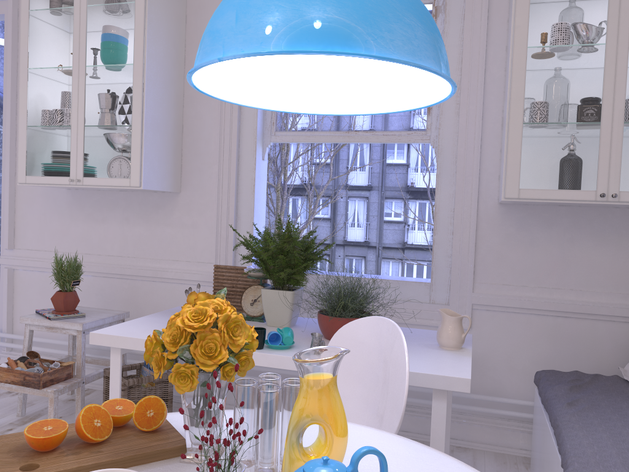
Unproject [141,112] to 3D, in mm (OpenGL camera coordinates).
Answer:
(-905, 648, -2851)

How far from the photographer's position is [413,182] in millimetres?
6156

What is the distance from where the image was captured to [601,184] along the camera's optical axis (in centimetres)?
224

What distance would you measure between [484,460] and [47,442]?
215 cm

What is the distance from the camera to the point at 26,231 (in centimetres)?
358

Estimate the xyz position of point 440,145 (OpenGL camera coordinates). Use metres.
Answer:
(0.66, 0.47, -2.84)

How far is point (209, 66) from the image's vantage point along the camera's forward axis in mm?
1232

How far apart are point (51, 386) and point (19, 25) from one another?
7.79 ft

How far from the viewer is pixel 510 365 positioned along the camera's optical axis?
274 cm

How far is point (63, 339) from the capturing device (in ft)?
11.5

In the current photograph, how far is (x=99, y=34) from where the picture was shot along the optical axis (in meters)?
2.91

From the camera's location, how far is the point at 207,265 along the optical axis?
320cm

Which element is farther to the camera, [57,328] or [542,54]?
[57,328]

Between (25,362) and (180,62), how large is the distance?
183cm

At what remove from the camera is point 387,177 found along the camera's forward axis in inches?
246

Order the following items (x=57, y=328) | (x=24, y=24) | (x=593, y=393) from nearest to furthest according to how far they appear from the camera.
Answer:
1. (x=593, y=393)
2. (x=57, y=328)
3. (x=24, y=24)

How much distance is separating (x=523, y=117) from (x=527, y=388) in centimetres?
134

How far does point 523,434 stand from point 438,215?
3.86 feet

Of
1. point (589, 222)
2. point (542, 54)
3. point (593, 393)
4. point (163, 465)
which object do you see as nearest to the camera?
point (163, 465)

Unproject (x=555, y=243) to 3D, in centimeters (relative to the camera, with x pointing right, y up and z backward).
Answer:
(118, -4, -266)

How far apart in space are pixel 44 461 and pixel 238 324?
45cm

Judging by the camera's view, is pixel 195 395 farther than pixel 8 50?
No

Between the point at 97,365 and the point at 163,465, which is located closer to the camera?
the point at 163,465
